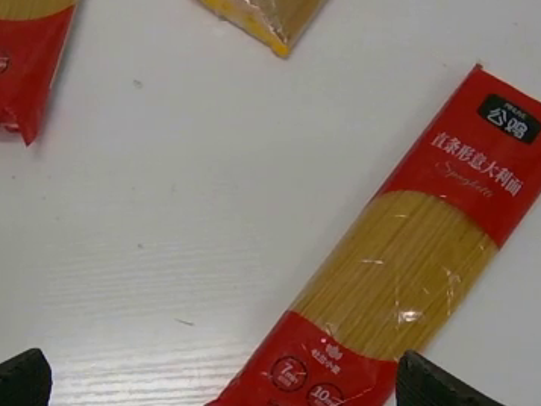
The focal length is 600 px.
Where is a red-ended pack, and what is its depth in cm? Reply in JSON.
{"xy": [419, 246], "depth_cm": 35.7}
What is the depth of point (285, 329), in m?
0.349
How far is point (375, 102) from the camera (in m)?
0.407
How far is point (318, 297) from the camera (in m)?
0.352
